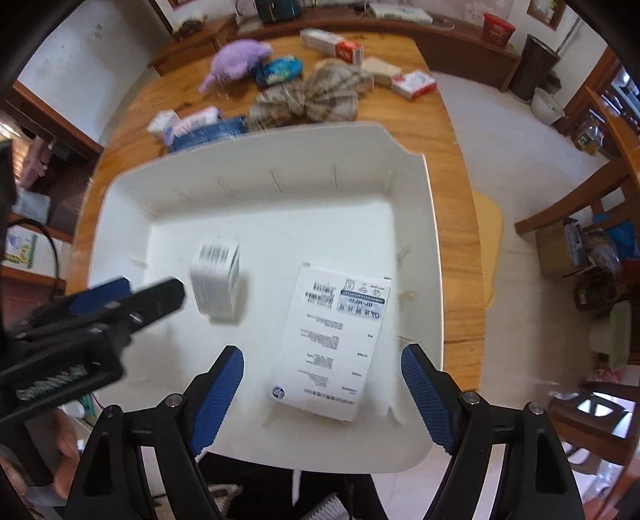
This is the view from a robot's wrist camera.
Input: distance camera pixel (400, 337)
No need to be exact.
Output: 20 centimetres
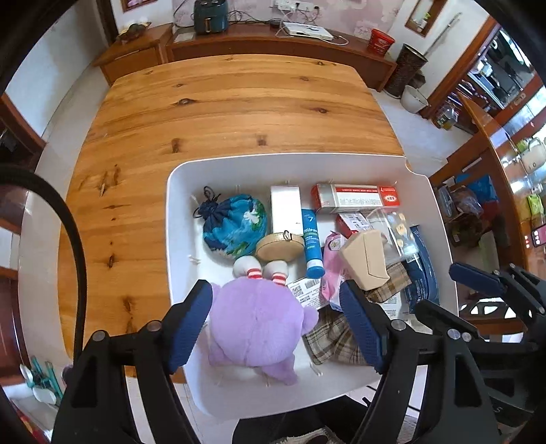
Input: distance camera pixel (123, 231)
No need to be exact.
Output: 23 centimetres
